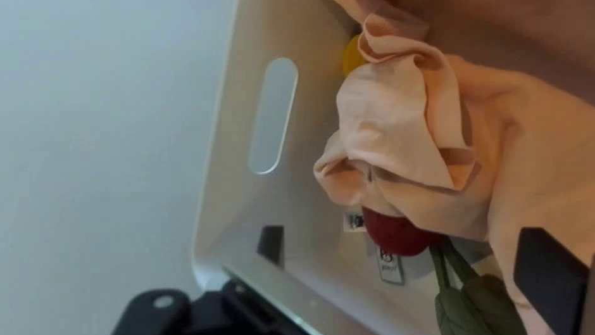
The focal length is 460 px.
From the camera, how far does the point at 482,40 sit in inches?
9.28

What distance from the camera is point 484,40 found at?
0.235 meters

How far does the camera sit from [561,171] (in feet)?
0.701

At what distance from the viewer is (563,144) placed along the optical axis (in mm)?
214
